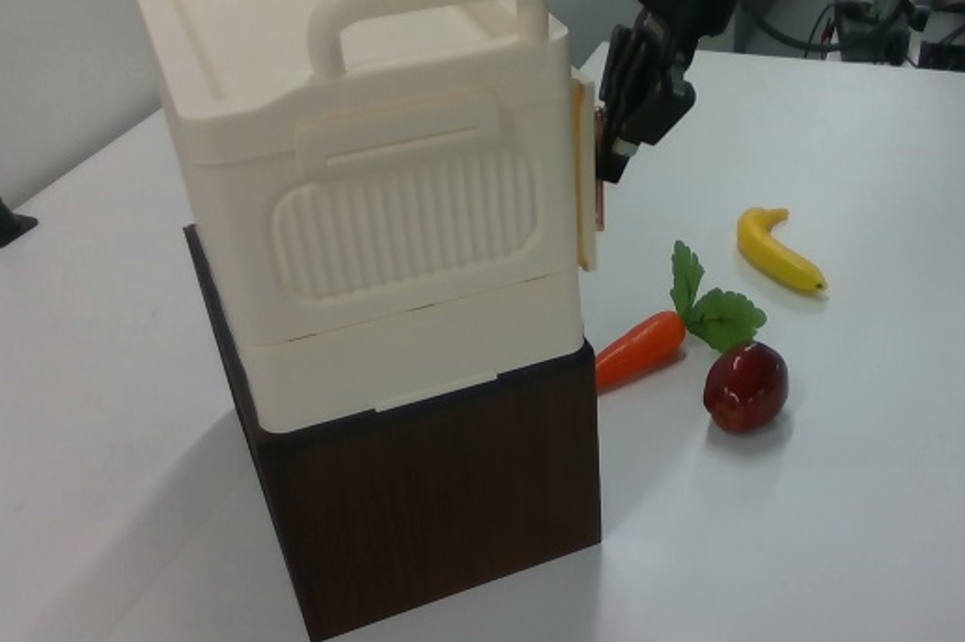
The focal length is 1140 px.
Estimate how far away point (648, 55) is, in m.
0.792
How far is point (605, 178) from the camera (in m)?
0.847
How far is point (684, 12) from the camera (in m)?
0.762
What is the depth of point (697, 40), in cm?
77.5
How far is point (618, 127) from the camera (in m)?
0.818
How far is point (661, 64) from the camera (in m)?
0.779
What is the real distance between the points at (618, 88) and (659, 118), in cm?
6.1
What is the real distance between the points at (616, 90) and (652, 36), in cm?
5.2
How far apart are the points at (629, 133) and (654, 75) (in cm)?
4.3
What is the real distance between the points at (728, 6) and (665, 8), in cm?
4.4
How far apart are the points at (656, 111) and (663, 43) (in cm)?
4.7
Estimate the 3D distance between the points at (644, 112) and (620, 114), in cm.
4.1
